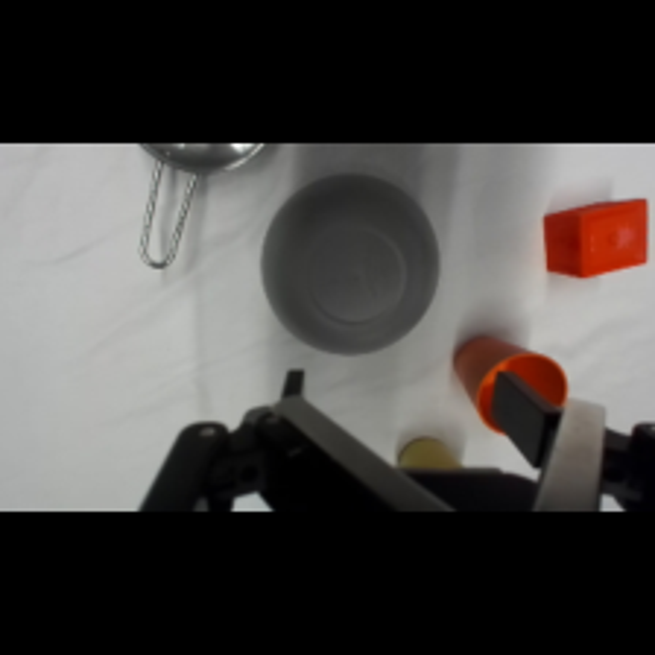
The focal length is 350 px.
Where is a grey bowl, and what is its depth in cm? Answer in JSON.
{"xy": [352, 264], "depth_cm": 30.1}
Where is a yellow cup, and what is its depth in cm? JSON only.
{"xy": [428, 451], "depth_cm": 38.9}
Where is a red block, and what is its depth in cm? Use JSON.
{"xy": [595, 238], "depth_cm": 30.9}
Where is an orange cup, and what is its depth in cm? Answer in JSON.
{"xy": [478, 366], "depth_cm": 33.4}
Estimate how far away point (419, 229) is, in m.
0.311
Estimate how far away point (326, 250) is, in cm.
29.9
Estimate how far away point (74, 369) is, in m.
0.374
